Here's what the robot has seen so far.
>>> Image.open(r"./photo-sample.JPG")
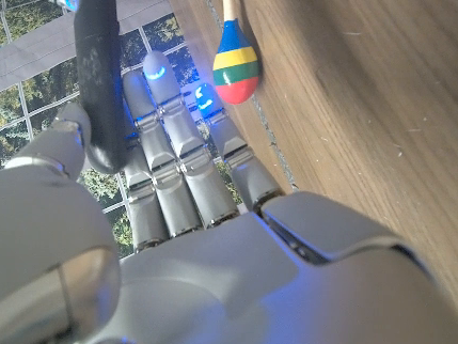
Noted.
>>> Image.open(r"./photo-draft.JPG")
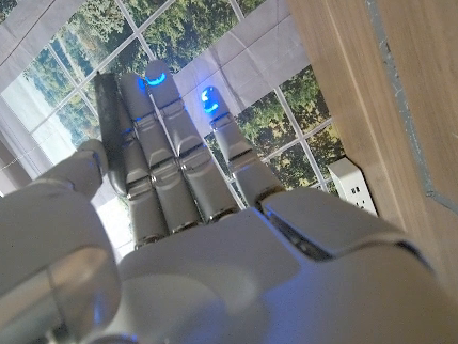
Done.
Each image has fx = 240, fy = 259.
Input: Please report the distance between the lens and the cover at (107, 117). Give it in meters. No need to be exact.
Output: The estimated depth of the cover at (107, 117) from the camera is 0.12 metres.
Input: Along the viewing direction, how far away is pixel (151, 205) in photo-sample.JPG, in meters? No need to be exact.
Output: In camera coordinates, pixel (151, 205) in photo-sample.JPG has a depth of 0.12 metres.
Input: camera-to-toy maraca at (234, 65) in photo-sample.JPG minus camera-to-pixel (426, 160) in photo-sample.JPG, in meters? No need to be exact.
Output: The distance from the camera to the toy maraca at (234, 65) in photo-sample.JPG exceeds that to pixel (426, 160) in photo-sample.JPG by 0.12 metres.
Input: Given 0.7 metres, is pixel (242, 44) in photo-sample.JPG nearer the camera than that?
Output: Yes
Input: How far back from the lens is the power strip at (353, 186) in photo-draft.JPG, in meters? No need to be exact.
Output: In camera coordinates, the power strip at (353, 186) in photo-draft.JPG has a depth of 0.60 metres.
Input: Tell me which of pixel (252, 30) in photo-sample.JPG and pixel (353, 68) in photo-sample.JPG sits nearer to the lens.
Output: Measured from the camera, the closer of pixel (252, 30) in photo-sample.JPG and pixel (353, 68) in photo-sample.JPG is pixel (353, 68) in photo-sample.JPG.
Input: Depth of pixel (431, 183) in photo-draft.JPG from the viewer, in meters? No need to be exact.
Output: Pixel (431, 183) in photo-draft.JPG is at a depth of 0.35 metres.
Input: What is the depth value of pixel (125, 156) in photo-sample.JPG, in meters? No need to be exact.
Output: The photo places pixel (125, 156) in photo-sample.JPG at a depth of 0.12 metres.
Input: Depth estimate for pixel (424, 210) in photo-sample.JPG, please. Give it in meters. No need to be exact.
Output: The range from the camera to pixel (424, 210) in photo-sample.JPG is 0.18 metres.
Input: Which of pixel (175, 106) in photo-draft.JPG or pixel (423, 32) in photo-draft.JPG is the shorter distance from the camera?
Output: Of pixel (175, 106) in photo-draft.JPG and pixel (423, 32) in photo-draft.JPG, the one in front from the camera's view is pixel (175, 106) in photo-draft.JPG.
